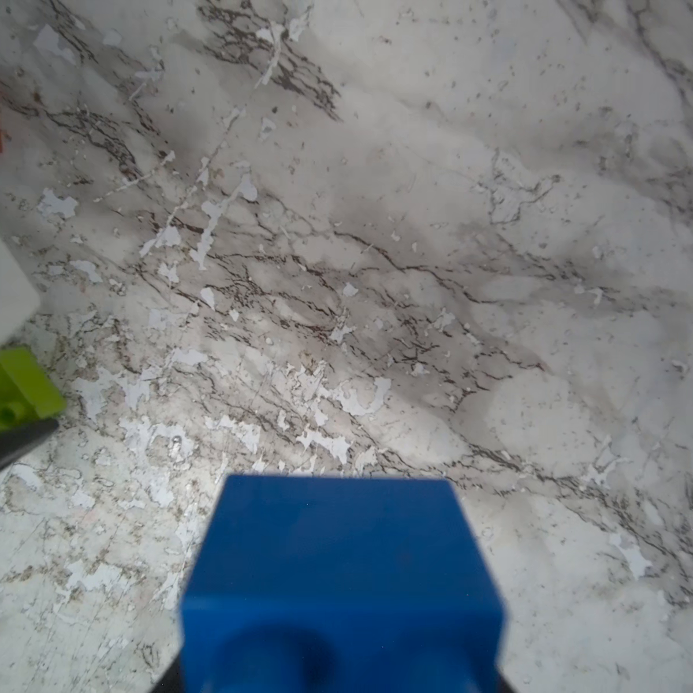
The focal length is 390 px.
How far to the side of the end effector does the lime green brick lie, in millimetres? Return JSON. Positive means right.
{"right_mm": -125}
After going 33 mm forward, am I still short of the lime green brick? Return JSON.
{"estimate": true}
